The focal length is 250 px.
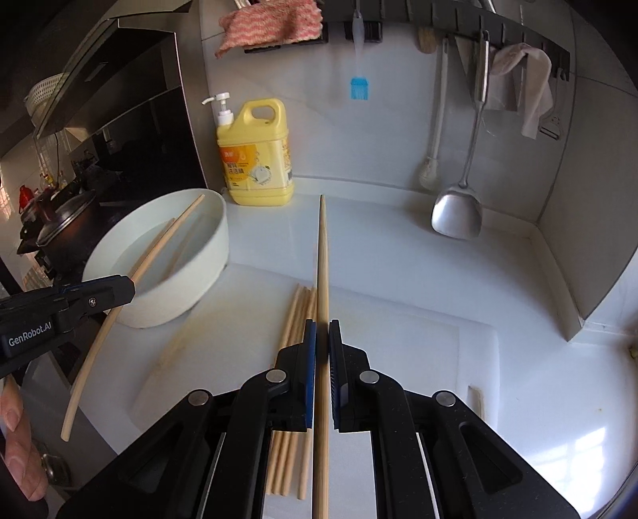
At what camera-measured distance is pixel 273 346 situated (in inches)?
10.37

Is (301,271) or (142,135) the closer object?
(301,271)

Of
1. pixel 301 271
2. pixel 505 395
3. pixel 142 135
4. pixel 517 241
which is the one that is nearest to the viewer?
pixel 505 395

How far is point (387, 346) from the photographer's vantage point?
0.26 metres

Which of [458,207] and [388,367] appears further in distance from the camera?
[458,207]

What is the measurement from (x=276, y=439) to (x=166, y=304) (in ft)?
0.68

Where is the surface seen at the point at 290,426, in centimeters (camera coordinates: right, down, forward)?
(-0.9, 4.8, 6.6)

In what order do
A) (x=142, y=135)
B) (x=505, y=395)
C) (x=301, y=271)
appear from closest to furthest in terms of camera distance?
(x=505, y=395) → (x=301, y=271) → (x=142, y=135)

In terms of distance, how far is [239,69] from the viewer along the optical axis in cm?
35.5

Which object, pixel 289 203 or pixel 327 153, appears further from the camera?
pixel 289 203

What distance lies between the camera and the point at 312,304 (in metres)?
0.29

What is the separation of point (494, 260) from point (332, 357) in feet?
1.33

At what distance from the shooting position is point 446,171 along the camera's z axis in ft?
1.29

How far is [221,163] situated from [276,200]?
0.667ft

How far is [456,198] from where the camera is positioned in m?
0.35

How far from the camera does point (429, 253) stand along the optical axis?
372mm

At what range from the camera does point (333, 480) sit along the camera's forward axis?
0.525 feet

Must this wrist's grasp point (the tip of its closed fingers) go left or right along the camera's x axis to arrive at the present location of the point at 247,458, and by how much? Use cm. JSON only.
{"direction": "left", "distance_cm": 1.8}

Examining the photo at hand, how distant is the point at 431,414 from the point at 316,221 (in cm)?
40.7

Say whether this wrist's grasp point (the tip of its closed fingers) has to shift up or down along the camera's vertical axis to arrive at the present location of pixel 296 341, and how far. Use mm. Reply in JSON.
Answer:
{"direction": "down", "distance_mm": 38}

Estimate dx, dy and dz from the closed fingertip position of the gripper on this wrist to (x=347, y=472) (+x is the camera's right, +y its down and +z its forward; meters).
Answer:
(0.023, 0.143, 0.036)

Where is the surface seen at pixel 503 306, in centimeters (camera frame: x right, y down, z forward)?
(27.2, 5.1, 28.8)

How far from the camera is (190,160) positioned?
452mm

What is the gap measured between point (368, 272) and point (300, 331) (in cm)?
13.8

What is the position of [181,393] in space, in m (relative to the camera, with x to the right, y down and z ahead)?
(-0.156, 0.135, 0.219)

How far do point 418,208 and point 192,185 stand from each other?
514 mm

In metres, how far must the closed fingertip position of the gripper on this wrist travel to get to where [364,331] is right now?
0.15
